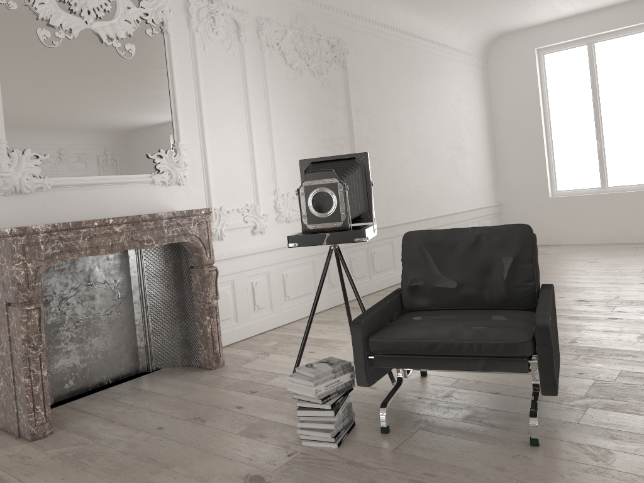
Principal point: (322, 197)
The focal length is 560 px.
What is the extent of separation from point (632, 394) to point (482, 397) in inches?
31.1

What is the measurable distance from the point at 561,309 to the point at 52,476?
4222 millimetres

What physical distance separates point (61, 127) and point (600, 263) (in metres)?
6.58

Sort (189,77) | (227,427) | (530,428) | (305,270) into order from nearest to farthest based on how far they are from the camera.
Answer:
1. (530,428)
2. (227,427)
3. (189,77)
4. (305,270)

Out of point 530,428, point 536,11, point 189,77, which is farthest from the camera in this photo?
point 536,11

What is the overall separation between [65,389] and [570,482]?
130 inches

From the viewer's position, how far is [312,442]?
2798 mm

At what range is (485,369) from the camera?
261 cm

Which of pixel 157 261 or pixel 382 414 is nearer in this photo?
pixel 382 414

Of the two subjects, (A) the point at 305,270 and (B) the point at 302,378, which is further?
(A) the point at 305,270

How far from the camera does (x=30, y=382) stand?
3230mm

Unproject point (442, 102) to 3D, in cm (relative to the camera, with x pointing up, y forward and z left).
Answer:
(149, 874, -189)

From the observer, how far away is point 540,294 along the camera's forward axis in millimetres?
3074

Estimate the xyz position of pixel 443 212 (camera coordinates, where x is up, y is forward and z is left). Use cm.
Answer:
(-23, 846, -184)

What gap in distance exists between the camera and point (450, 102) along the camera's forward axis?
8.97 m

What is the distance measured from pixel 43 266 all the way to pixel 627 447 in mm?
3211

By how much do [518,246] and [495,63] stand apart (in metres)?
7.69

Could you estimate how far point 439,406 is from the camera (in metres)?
3.13

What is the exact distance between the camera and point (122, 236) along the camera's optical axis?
12.2 feet

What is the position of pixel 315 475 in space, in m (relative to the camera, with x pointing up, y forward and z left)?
(-1.25, 2.49, 0.03)

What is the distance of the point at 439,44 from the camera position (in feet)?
28.7

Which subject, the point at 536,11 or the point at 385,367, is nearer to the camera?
the point at 385,367

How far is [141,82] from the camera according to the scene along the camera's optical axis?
4484mm
